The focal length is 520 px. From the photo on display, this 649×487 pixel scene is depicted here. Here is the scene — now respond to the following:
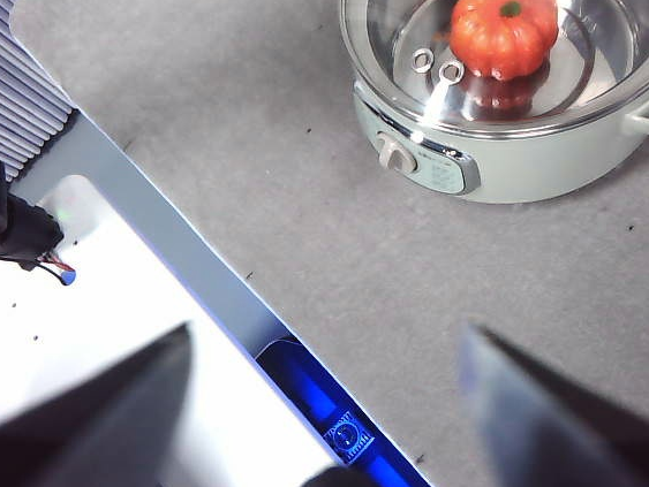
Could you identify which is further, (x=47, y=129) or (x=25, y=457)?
(x=47, y=129)

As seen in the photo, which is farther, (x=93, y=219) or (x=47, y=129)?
(x=47, y=129)

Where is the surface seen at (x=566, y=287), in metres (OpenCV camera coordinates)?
(0.193, 0.035, 0.414)

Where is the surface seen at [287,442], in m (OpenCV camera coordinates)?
(-0.031, 0.166, 0.437)

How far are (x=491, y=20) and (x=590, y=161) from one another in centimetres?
12.8

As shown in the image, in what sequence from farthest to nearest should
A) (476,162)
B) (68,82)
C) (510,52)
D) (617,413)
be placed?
(68,82)
(510,52)
(476,162)
(617,413)

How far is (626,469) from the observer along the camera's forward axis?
7.1cm

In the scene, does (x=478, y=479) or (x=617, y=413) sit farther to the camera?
(x=478, y=479)

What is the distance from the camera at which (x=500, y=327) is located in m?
0.42

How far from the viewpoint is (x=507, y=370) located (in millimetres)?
103

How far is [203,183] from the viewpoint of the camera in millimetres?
539

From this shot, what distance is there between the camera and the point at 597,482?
0.254 feet

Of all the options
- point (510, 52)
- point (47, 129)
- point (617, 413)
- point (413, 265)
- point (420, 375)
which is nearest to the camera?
point (617, 413)

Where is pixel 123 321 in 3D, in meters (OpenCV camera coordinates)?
(-0.196, 0.077, 0.514)

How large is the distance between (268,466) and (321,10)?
459mm

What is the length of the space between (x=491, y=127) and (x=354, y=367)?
0.748 ft

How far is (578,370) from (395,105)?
24.2cm

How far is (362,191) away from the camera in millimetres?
489

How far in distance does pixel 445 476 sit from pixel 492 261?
17.3cm

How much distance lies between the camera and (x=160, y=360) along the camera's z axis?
104 millimetres

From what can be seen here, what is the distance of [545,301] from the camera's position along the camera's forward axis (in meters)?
0.42

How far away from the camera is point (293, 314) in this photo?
0.47 m

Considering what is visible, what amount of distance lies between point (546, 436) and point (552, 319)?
351 millimetres
